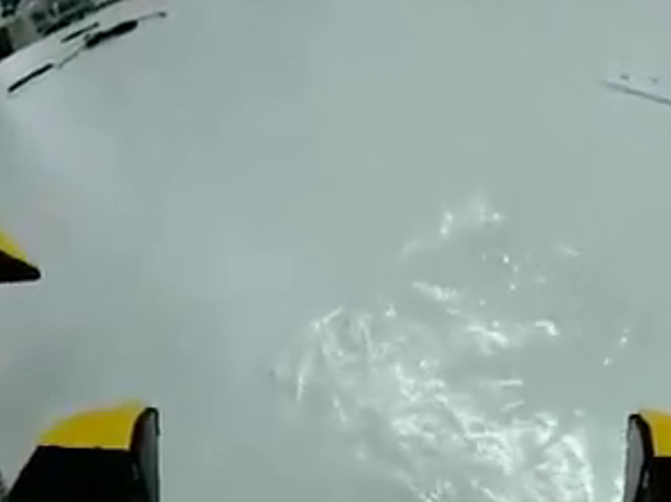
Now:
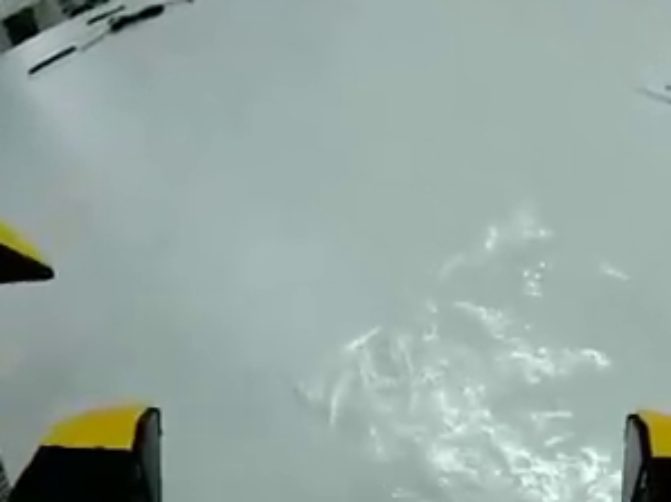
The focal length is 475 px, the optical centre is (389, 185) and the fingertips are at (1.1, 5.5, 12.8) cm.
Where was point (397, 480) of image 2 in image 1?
[359, 447]
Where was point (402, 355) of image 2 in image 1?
[362, 332]
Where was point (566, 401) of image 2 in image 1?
[519, 371]
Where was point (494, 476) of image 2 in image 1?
[451, 440]
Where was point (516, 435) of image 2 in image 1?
[471, 402]
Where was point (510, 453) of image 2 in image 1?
[464, 419]
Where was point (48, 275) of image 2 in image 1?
[35, 276]
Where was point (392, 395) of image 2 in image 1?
[353, 369]
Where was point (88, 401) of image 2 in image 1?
[83, 401]
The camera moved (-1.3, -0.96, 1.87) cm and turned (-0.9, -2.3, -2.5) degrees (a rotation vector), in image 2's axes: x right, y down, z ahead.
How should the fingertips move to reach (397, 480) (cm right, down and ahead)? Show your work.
Same point in image 1: (359, 447)
Lens distortion: too large to triangulate
Depth ≈ 16.6 cm
Right of the camera ≈ 0.3 cm
Down from the camera ≈ 12.0 cm
From the fingertips = (right, down, depth) - fingertips = (0.3, 12.0, 16.6) - (1.1, 5.5, 12.8) = (-0.8, 6.5, 3.8) cm
Between the fingers? no
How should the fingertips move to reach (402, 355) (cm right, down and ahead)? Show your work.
Same point in image 1: (362, 332)
Lens distortion: small
Without the rotation = (362, 332) rotated by (0.9, 2.3, 2.5) degrees = (375, 323)
Disparity in y = 323 - 355 = -32 px
Pixels from centre = 323 - 185 = 138 px
Depth = (focal length * move down - pixels from centre * move ahead) / disparity = (475 * (-0.96) - 138 * 1.87) / (-32) = (-456 - 258.06) / (-32) = -714.06 / (-32) = 22.3 cm
Right of the camera ≈ 0.6 cm
Down from the camera ≈ 8.4 cm
From the fingertips = (right, down, depth) - fingertips = (0.6, 8.4, 22.3) - (1.1, 5.5, 12.8) = (-0.5, 2.9, 9.5) cm
Between the fingers? no
